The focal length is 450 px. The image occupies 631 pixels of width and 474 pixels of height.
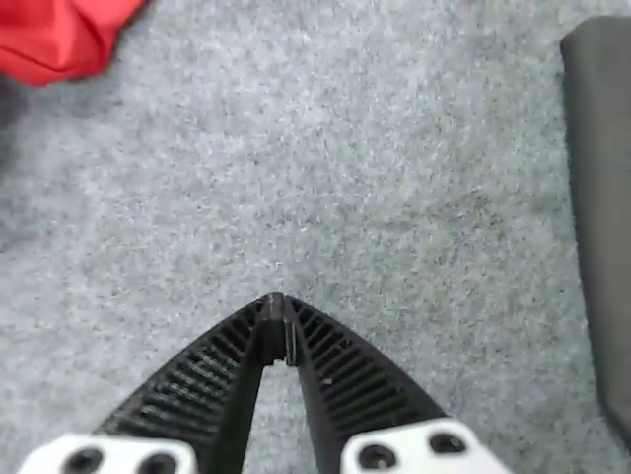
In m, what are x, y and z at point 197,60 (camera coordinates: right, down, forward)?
(-0.035, -0.057, 0.148)

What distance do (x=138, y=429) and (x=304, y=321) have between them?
48 mm

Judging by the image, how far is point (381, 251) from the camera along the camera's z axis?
0.148 metres

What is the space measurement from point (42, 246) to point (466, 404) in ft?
0.479

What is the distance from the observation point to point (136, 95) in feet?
0.480

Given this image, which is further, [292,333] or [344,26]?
[344,26]

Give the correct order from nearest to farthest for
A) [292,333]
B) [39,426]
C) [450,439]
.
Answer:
1. [450,439]
2. [292,333]
3. [39,426]

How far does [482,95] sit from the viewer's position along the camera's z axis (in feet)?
0.501

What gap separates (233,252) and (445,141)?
8.0 cm

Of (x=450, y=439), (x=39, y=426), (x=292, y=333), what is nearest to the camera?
(x=450, y=439)

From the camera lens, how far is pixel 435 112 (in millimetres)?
151

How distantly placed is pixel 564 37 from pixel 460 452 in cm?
14.6

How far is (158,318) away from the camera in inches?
5.65

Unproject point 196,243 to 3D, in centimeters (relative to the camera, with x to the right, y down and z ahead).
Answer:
(-3.5, 0.3, 14.5)

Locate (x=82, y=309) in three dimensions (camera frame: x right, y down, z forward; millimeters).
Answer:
(-70, 24, 142)

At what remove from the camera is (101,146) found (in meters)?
0.145

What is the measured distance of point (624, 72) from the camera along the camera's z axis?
0.156 metres

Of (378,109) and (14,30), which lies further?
(378,109)

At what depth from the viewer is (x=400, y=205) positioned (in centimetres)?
14.9

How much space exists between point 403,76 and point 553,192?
6.4 centimetres

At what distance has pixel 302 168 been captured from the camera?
14.8 cm

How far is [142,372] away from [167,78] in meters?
0.095
